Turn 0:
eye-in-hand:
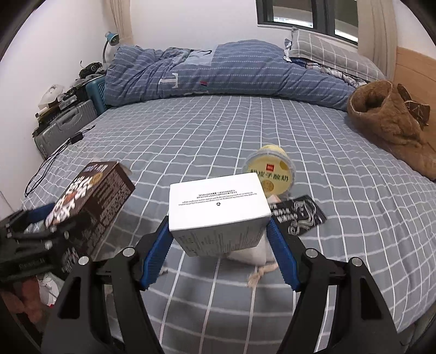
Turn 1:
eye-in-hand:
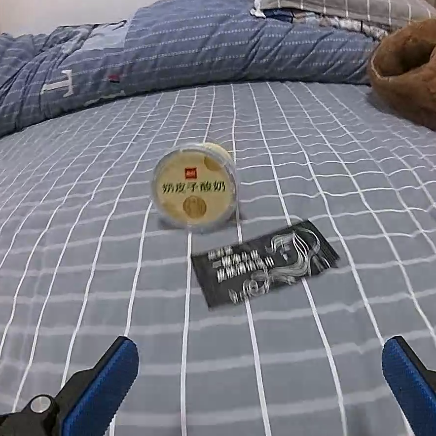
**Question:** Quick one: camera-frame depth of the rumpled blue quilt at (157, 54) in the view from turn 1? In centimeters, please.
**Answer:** 65.3

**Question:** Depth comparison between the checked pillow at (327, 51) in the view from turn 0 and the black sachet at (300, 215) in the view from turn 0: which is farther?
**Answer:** checked pillow

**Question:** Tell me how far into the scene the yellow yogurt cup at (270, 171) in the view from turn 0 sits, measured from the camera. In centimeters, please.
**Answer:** 24.8

